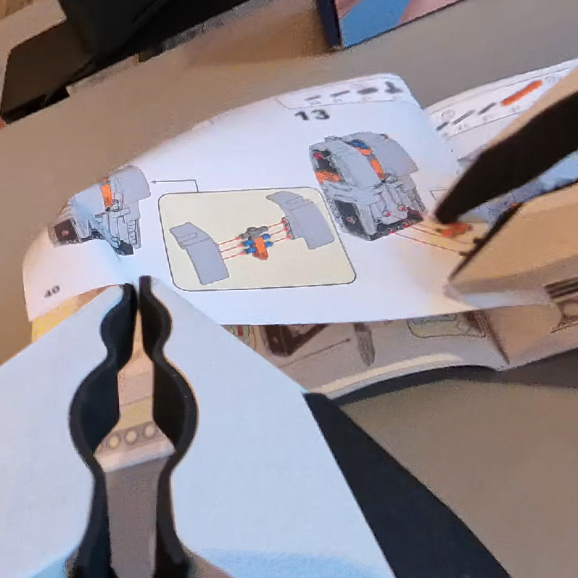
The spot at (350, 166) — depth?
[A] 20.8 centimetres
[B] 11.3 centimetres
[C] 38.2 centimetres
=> [A] 20.8 centimetres
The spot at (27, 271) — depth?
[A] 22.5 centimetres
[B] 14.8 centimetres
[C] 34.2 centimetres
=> [B] 14.8 centimetres
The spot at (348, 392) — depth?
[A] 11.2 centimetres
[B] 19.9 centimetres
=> [B] 19.9 centimetres
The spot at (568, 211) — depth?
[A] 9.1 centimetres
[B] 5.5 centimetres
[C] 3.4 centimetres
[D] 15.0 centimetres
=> [D] 15.0 centimetres
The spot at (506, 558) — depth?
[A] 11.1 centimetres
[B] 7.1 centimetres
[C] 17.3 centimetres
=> [C] 17.3 centimetres
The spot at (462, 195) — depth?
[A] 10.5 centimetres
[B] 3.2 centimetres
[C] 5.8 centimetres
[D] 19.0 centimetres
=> [D] 19.0 centimetres
